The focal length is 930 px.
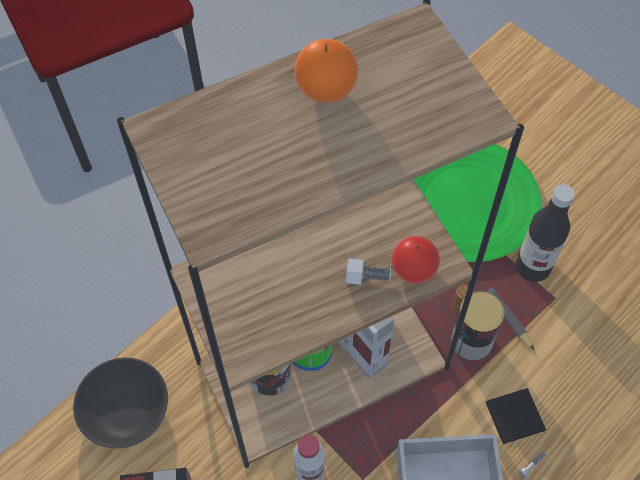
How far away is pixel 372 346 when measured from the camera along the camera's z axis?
1337 millimetres

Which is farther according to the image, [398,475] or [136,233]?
[136,233]

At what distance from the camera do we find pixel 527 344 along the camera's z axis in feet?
4.87

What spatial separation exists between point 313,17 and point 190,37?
0.65 metres

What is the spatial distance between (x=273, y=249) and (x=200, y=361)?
13.52 inches

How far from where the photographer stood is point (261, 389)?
1417 mm

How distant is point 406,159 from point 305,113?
0.368 ft

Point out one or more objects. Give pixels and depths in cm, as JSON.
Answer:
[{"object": "bottle", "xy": [309, 459], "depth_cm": 128.8}, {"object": "can", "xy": [479, 326], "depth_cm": 137.5}]

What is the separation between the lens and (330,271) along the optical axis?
1.19 meters

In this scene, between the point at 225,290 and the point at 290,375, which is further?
the point at 290,375

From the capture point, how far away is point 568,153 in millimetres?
1672

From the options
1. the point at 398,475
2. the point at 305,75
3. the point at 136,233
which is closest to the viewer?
the point at 305,75

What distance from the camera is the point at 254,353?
113.6 cm

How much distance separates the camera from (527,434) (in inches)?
55.67

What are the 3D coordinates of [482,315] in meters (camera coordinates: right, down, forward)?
(0.242, 0.112, 1.384)

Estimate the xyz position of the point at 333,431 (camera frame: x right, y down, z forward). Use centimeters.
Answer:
(2.1, 29.4, 142.4)

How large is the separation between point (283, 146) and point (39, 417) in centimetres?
170.2

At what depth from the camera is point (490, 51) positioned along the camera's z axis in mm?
1789
